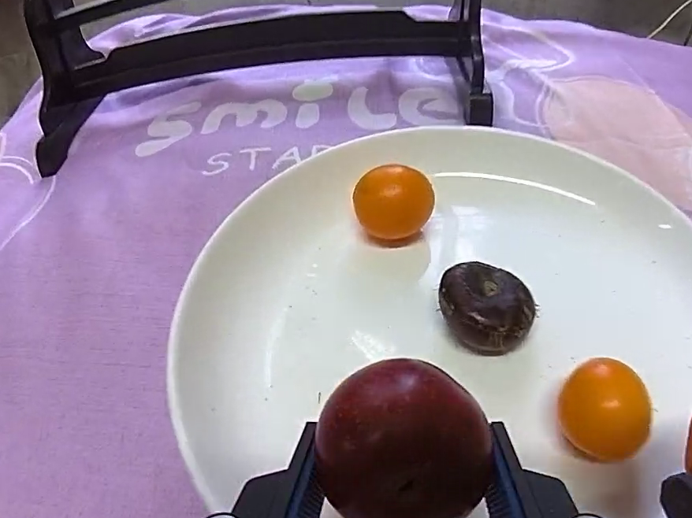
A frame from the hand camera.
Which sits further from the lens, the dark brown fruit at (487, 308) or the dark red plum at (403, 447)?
The dark brown fruit lies farther out.

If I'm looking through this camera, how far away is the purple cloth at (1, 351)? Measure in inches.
Somewhere near 7.7 inches.

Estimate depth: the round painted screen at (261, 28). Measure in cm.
Roughly 31.6 centimetres from the viewpoint.

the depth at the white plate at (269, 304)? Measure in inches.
Somewhere near 8.4 inches.

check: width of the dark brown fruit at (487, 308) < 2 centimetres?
No.

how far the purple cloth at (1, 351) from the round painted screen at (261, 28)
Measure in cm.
Straight line: 29.1 centimetres.

